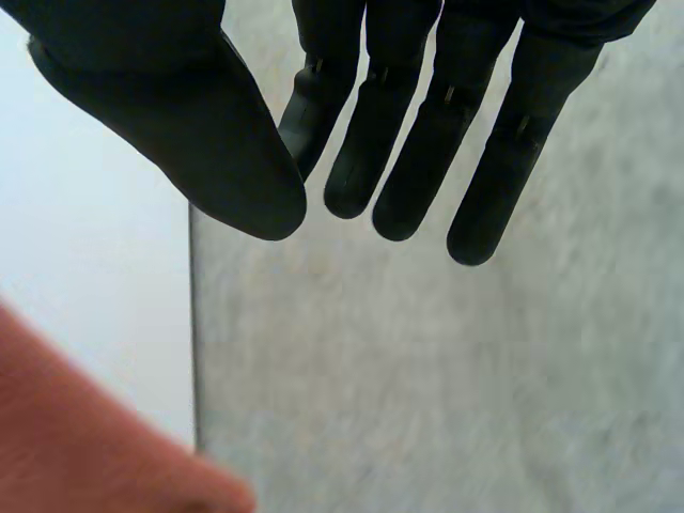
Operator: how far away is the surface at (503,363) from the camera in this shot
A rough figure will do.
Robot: 0.51 m.
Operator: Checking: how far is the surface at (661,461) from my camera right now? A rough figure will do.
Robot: 0.42 m.
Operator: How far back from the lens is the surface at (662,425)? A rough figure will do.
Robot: 0.42 m.
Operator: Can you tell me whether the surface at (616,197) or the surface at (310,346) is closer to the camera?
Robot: The surface at (616,197).
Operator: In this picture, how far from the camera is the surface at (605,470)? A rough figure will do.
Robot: 0.45 m.
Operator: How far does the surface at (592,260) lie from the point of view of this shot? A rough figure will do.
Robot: 0.48 m.
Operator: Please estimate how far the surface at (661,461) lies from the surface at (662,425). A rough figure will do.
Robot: 0.03 m.
